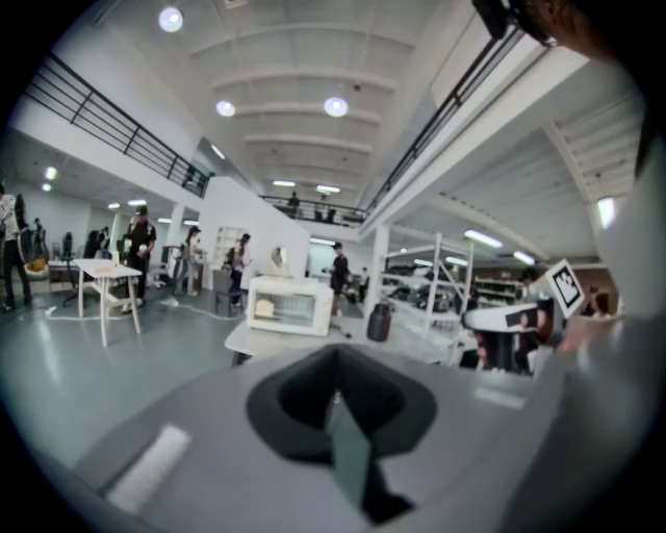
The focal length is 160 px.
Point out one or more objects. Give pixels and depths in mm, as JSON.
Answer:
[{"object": "toaster oven", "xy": [291, 307], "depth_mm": 999}]

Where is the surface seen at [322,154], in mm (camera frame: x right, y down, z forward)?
(-456, -4468, 5406)

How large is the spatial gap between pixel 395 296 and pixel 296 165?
6.647 m

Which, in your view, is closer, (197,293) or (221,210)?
(197,293)

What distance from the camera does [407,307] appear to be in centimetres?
207.7

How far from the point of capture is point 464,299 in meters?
1.601

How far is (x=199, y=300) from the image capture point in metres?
2.715

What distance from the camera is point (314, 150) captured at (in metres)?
5.210

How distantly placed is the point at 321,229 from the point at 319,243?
0.498m

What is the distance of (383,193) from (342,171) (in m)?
2.802

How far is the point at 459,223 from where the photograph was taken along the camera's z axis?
2.863m

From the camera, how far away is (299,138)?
4.602 m

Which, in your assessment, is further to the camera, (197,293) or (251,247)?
(251,247)

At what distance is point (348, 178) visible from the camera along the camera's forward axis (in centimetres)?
645.9

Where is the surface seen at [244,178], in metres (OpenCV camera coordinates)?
(-3.808, -3.786, 5.611)

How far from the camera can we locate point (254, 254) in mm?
4089

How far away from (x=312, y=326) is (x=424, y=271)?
185.5 centimetres

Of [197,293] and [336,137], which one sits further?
[336,137]
